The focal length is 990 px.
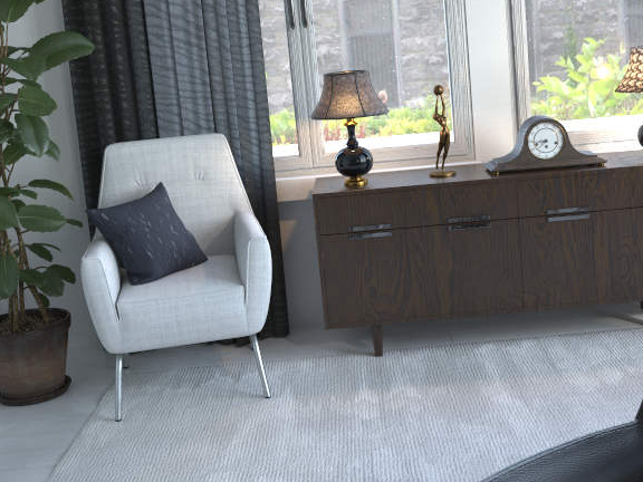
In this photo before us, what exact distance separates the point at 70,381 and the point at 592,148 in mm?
2127

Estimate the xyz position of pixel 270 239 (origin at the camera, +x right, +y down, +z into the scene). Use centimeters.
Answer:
(-19, -1, 377)

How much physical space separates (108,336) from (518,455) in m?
1.32

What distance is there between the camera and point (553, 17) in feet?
12.2

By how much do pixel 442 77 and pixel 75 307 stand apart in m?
1.70

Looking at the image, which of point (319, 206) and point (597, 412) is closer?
point (597, 412)

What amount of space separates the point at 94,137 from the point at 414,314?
4.49 feet

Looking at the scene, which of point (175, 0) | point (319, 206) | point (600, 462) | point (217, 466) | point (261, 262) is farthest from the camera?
point (175, 0)

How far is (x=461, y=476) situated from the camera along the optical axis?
2.53m

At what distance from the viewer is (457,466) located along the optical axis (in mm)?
2587

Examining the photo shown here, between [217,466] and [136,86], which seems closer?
[217,466]

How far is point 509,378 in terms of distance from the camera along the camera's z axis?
3.19 metres

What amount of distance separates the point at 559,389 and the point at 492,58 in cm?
136

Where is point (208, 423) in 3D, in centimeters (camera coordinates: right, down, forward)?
(-34, 56, 309)

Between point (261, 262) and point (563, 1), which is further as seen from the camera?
point (563, 1)

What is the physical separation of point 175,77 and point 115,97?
0.78 ft

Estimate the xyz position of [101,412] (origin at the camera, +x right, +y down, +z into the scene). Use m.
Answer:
(-0.71, 0.55, 3.27)

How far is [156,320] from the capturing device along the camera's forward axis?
3133 millimetres

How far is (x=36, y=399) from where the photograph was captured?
3414 mm

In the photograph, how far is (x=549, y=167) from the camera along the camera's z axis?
345 centimetres

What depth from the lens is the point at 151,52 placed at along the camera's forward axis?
365cm

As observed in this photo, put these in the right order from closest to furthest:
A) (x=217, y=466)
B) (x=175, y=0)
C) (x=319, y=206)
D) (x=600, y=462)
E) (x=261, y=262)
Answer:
(x=600, y=462) → (x=217, y=466) → (x=261, y=262) → (x=319, y=206) → (x=175, y=0)

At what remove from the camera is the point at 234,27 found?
3620mm
